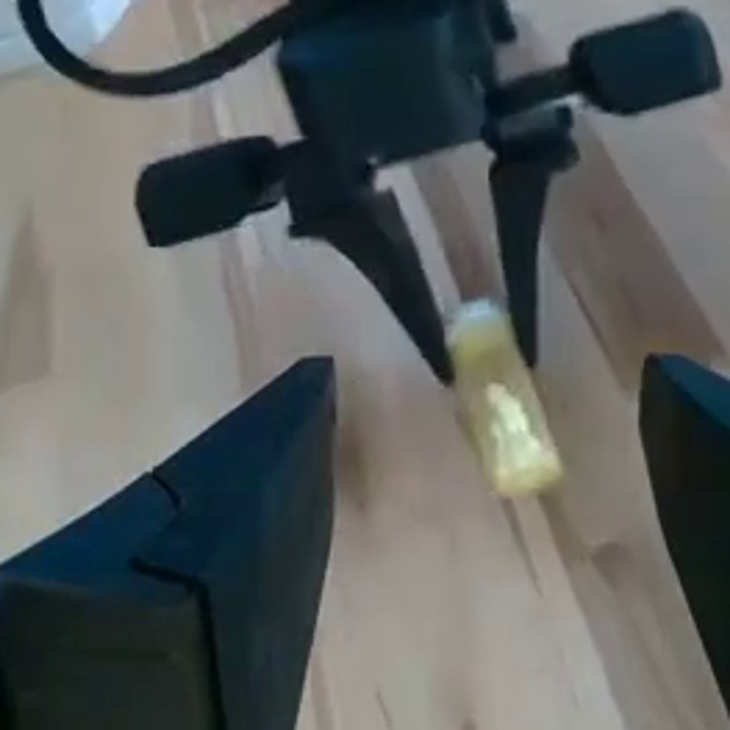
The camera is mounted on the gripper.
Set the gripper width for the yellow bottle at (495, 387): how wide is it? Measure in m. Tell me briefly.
The width of the yellow bottle at (495, 387) is 0.026m.

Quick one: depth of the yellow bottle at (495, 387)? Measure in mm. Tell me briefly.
The yellow bottle at (495, 387) has a depth from the camera of 318mm.

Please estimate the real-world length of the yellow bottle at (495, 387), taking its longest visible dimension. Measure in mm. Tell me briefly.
The span of the yellow bottle at (495, 387) along its longest direction is 73mm.

